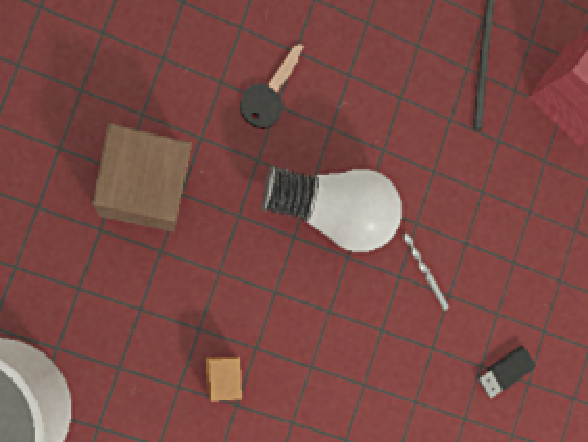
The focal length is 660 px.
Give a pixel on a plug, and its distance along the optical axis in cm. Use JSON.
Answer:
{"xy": [507, 372], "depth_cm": 39.4}

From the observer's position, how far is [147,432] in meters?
0.35

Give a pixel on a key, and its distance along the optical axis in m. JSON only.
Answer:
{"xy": [267, 96], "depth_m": 0.393}

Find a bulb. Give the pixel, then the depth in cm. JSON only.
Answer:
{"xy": [338, 205], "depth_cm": 35.5}

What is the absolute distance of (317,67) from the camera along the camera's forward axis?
0.41 m

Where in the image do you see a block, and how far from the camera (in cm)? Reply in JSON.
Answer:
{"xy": [224, 378], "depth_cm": 34.5}

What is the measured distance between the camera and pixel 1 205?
0.36 meters

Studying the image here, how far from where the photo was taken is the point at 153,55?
38.7 centimetres

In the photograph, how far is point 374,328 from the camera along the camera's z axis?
1.276ft

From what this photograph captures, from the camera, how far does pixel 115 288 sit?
0.36 m
